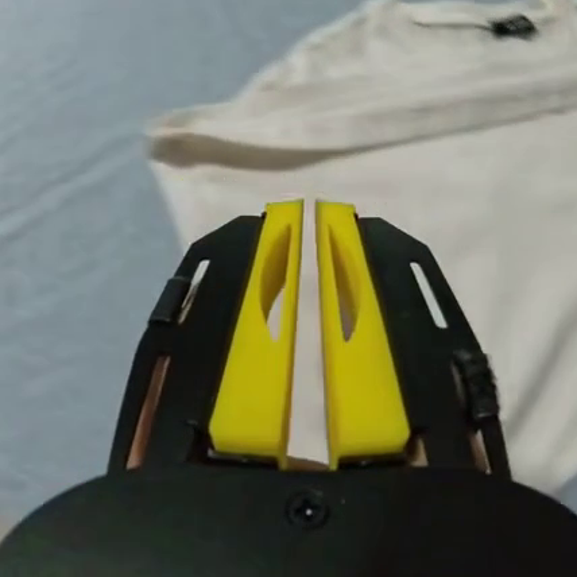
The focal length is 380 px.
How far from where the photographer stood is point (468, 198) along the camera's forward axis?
21.3 cm

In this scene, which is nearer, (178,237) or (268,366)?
(268,366)

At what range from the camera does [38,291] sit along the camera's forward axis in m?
0.208

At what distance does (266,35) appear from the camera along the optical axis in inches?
9.11

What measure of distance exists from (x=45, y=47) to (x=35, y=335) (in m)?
0.219

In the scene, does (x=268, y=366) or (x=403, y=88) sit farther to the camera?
(x=403, y=88)

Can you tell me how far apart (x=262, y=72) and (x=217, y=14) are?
68 millimetres

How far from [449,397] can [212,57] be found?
25.4cm

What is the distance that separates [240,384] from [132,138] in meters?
0.205

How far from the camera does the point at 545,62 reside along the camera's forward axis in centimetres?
23.0

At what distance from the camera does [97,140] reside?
0.719 ft

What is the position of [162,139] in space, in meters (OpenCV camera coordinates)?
(-0.078, -0.088, 0.212)

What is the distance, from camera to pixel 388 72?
8.87 inches

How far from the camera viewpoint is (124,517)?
0.168ft

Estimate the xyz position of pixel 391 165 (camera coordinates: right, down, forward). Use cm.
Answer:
(6.1, -7.2, 21.2)

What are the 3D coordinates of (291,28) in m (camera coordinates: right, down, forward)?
(0.001, -0.186, 0.233)

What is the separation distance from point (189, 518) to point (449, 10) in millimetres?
340

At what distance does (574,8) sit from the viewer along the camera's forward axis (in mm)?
240

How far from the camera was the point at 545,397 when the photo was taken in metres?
0.202

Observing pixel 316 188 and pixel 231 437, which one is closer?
pixel 231 437

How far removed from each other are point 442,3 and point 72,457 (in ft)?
1.366
